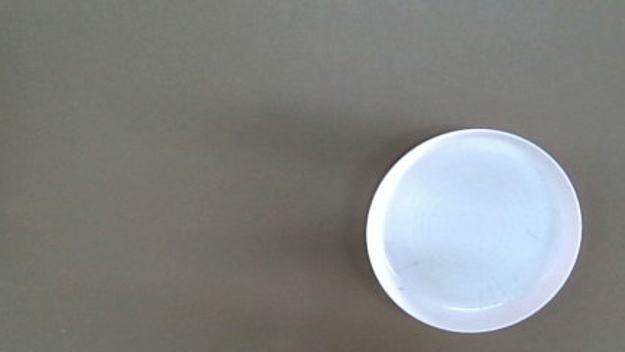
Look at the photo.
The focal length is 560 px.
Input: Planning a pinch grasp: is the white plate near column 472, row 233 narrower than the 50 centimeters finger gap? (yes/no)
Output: Yes
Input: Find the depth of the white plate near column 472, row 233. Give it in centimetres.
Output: The depth is 49.9 centimeters.
